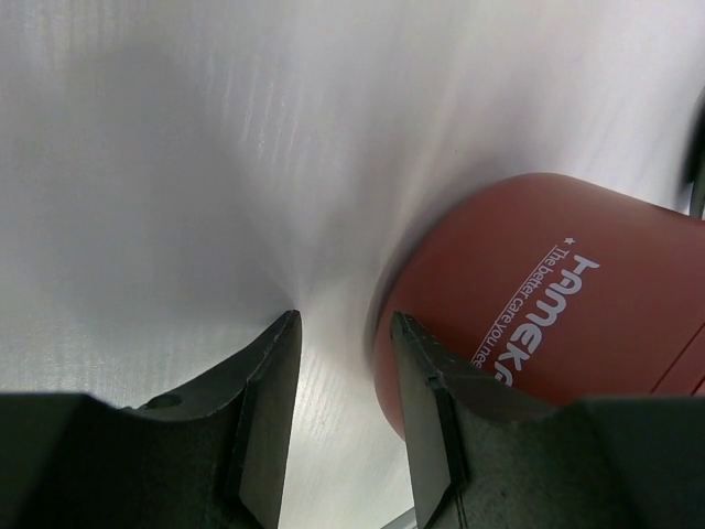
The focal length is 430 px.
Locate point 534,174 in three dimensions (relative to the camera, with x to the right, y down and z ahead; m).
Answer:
(0.072, -0.037, 0.171)

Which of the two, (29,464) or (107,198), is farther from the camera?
(107,198)

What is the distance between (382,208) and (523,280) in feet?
0.171

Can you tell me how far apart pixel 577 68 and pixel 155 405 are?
0.675ft

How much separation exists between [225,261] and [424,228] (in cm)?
8.3

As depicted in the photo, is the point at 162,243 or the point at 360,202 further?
the point at 360,202

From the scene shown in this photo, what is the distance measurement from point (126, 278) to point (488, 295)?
0.103 m

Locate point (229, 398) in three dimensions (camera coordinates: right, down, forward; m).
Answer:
(-0.022, 0.023, 0.074)

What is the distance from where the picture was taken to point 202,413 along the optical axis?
0.063m

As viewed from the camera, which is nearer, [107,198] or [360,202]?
[107,198]

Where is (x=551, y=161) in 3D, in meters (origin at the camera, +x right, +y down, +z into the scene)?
(0.097, -0.053, 0.210)

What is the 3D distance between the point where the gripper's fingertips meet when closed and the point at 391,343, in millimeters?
22

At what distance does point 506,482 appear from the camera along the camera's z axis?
5.2 centimetres

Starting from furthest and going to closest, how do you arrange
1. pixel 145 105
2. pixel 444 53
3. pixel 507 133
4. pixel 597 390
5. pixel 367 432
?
pixel 367 432, pixel 507 133, pixel 444 53, pixel 597 390, pixel 145 105

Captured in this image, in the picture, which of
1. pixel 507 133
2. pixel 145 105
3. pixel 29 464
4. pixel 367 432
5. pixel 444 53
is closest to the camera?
pixel 29 464

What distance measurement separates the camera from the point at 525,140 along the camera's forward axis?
0.187m

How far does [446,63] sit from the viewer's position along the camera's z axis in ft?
0.446

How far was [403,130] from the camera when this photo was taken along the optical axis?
0.138 metres

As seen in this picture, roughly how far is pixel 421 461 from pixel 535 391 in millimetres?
43

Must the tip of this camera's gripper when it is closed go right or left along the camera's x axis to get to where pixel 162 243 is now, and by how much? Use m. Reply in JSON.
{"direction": "left", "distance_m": 0.045}

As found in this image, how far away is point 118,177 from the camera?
92 mm

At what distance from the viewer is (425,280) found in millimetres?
153

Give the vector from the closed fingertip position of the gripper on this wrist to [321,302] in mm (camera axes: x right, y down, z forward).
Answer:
(-10, -7, 4)

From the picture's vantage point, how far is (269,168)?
0.114 m

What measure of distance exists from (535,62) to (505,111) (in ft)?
0.072

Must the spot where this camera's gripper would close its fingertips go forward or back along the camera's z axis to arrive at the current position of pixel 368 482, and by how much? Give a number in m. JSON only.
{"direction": "forward", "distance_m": 0.108}

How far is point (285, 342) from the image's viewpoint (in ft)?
0.380
